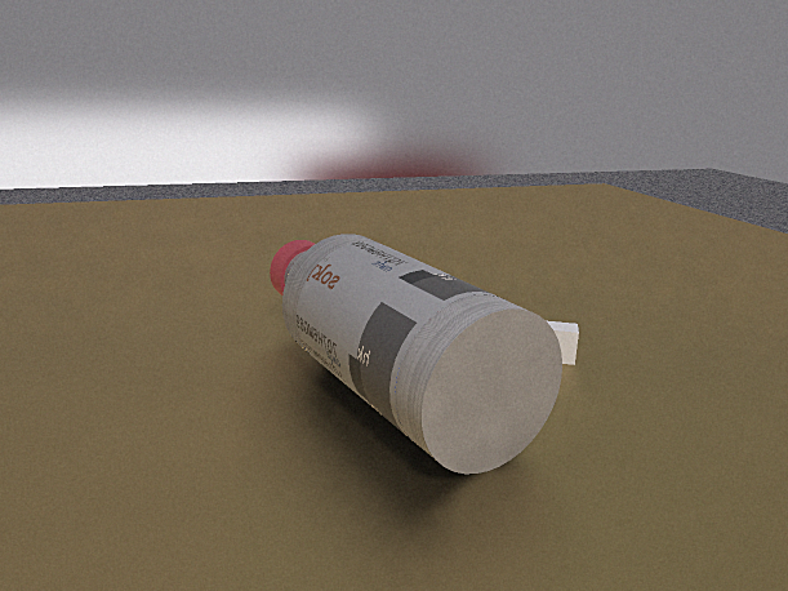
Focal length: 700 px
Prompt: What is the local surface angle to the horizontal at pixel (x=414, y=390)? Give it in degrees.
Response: about 79 deg

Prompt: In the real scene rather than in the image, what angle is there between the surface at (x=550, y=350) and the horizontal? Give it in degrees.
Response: about 90 deg

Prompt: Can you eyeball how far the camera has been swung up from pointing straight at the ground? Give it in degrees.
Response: about 71 deg

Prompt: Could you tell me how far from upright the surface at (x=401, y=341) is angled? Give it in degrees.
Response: about 33 deg

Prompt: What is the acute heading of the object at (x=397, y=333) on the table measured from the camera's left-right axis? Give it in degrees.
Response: about 59 deg

